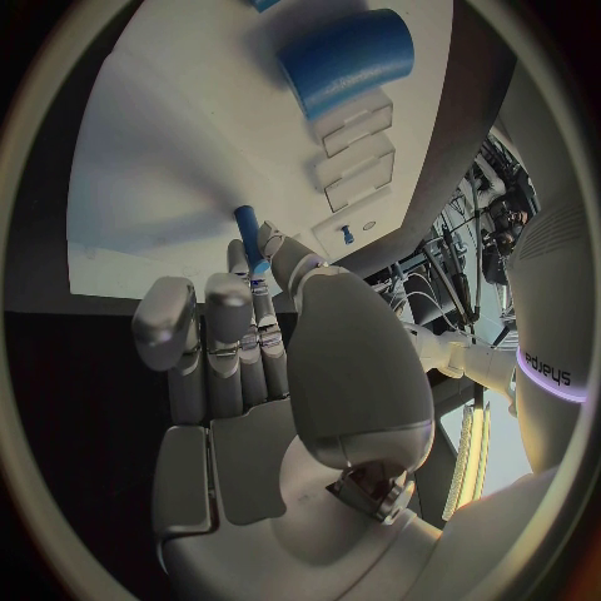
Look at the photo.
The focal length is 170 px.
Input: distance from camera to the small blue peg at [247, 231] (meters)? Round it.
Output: 0.12m
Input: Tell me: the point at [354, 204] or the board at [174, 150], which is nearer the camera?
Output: the board at [174, 150]
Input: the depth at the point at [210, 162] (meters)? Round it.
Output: 0.09m
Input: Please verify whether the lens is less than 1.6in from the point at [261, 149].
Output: nope
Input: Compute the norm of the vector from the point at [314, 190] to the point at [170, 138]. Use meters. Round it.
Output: 0.13m
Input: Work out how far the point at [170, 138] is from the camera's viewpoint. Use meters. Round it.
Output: 0.06m
